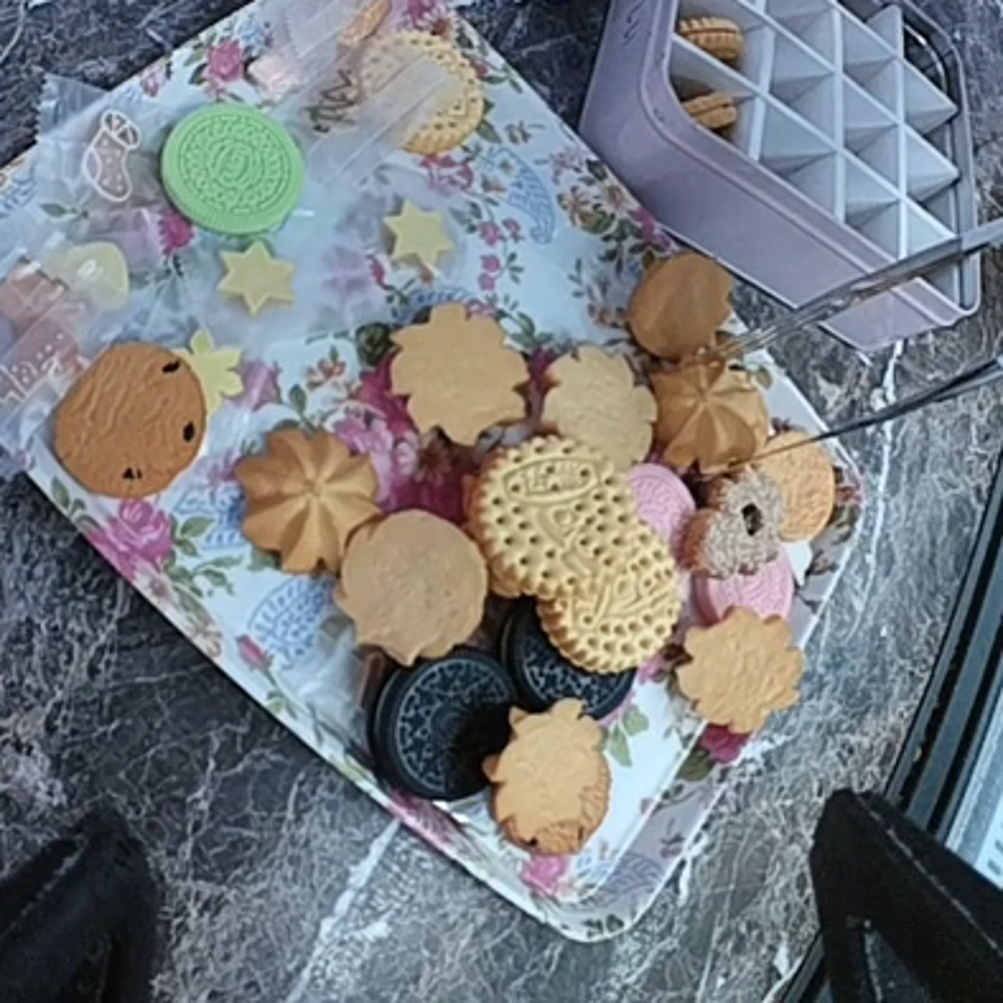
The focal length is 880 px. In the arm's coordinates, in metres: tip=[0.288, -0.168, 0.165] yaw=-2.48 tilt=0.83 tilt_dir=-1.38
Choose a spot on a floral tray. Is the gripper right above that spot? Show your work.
Floral tray: pixel (553, 240)
Spot straight below the gripper: (242, 740)
Error right in the image ≈ 0.100 m
Error up in the image ≈ 0.166 m
Image right, in the arm's axes = (cos(yaw), sin(yaw)) = (cos(-2.48), sin(-2.48)) = (-0.789, -0.614)
Image up, in the arm's axes = (-sin(yaw), cos(yaw)) = (0.614, -0.789)
Move = error right × image right + error up × image up = 0.100 × (-0.789, -0.614) + 0.166 × (0.614, -0.789) = (0.023, -0.192) m
New position = tip + move = (0.288, -0.168) + (0.023, -0.192) = (0.311, -0.360) m
Length of the move = √(0.023² + (-0.192)²) = 0.193 m
Lined up (within 0.02 m)? 0.193 ≥ 0.02, so no
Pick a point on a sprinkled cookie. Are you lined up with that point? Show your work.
Sprinkled cookie: pixel (128, 428)
Spot straight below the gripper: (242, 740)
Error right in the image ≈ -0.036 m
Error up in the image ≈ 0.082 m
Image right, in the arm's axes = (cos(yaw), sin(yaw)) = (cos(-2.48), sin(-2.48)) = (-0.789, -0.614)
Image up, in the arm's axes = (-sin(yaw), cos(yaw)) = (0.614, -0.789)
Move = error right × image right + error up × image up = -0.036 × (-0.789, -0.614) + 0.082 × (0.614, -0.789) = (0.079, -0.043) m
New position = tip + move = (0.288, -0.168) + (0.079, -0.043) = (0.367, -0.211) m
Length of the move = √(0.079² + (-0.043)²) = 0.090 m
Lined up (within 0.02 m)? 0.090 ≥ 0.02, so no
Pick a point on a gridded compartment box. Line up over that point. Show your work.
Gridded compartment box: pixel (836, 176)
Spot straight below the gripper: (242, 740)
Error right in the image ≈ 0.206 m
Error up in the image ≈ 0.198 m
Image right, in the arm's axes = (cos(yaw), sin(yaw)) = (cos(-2.48), sin(-2.48)) = (-0.789, -0.614)
Image up, in the arm's axes = (-sin(yaw), cos(yaw)) = (0.614, -0.789)
Move = error right × image right + error up × image up = 0.206 × (-0.789, -0.614) + 0.198 × (0.614, -0.789) = (-0.041, -0.283) m
New position = tip + move = (0.288, -0.168) + (-0.041, -0.283) = (0.247, -0.451) m
Length of the move = √((-0.041)² + (-0.283)²) = 0.286 m
Lined up before moving (within 0.02 m)? 0.286 ≥ 0.02, so no
